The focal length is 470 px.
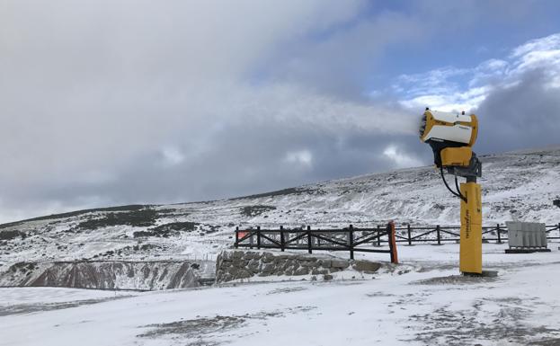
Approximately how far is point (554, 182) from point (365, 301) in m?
54.0

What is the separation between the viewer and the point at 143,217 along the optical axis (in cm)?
6266

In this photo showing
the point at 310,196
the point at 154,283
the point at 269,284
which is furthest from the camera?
the point at 310,196

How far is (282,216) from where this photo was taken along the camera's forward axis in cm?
5338

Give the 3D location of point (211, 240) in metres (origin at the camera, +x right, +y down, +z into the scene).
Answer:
(-5.59, 5.51, 38.06)

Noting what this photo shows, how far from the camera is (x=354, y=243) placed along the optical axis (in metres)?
16.1

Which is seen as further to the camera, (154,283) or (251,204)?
(251,204)

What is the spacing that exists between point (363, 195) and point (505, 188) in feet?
59.2

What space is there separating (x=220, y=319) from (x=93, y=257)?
95.0ft

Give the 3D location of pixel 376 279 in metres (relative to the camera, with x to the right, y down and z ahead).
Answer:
(2.61, 2.90, 12.62)

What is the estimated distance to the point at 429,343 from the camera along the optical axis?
5020 mm

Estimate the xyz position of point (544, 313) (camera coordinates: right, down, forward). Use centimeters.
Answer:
(358, 190, 631)

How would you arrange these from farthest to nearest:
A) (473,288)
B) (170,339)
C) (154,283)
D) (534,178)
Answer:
(534,178), (154,283), (473,288), (170,339)

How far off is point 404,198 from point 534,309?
5332 centimetres

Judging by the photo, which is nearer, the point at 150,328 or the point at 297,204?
the point at 150,328

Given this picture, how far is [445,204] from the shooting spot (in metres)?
50.4

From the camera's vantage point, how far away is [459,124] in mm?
10375

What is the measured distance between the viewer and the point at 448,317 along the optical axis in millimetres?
6352

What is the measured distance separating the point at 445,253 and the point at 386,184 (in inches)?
2139

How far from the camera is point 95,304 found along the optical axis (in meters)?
11.7

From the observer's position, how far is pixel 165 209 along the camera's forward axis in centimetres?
7450

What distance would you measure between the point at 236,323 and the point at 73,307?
630 cm

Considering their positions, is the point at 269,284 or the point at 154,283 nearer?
the point at 269,284
